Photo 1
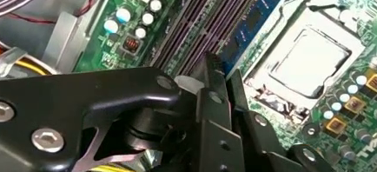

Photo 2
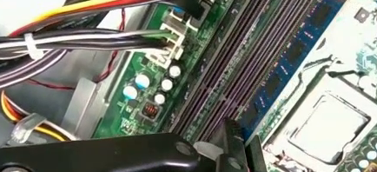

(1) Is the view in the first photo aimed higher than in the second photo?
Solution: no
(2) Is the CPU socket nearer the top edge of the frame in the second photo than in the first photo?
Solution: no
